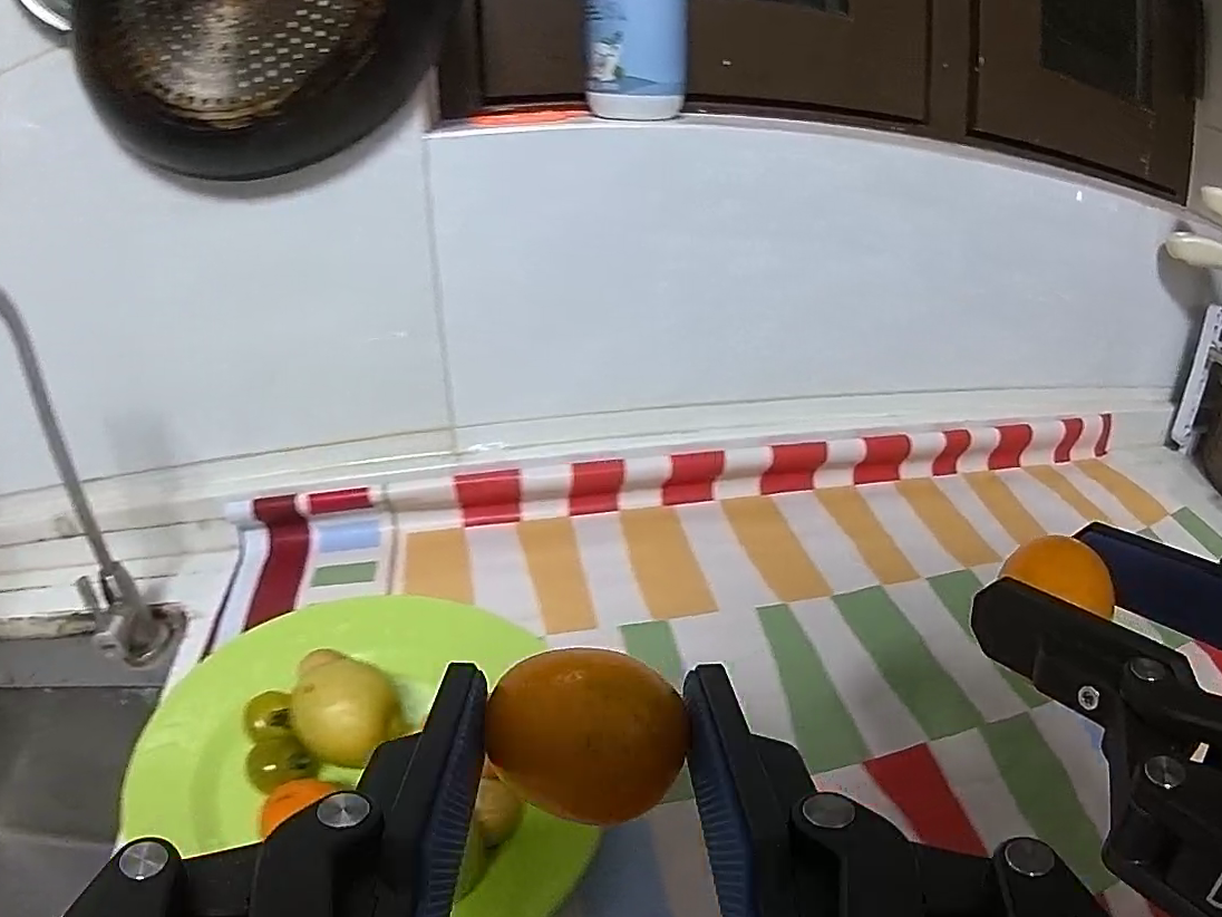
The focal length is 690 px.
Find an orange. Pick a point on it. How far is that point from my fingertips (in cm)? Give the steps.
Where the fingertips would meet: at (582, 687), depth ≈ 13.1 cm
Orange: at (589, 734), depth ≈ 10.4 cm
Forward = object depth - fingertip depth = 10.4 - 13.1 = -2.7 cm
Right of the fingertips ≈ 0.1 cm
Down from the fingertips ≈ 0.1 cm
Straight-line distance = √(forward² + right² + down²) = √((-2.7)² + 0.1² + 0.1²) = 2.7 cm
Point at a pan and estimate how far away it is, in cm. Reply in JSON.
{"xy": [310, 3], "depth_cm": 24.5}
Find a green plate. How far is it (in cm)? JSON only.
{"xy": [186, 790], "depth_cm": 25.3}
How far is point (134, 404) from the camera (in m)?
0.383
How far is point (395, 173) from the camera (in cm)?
34.2
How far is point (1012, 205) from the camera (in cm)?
40.1
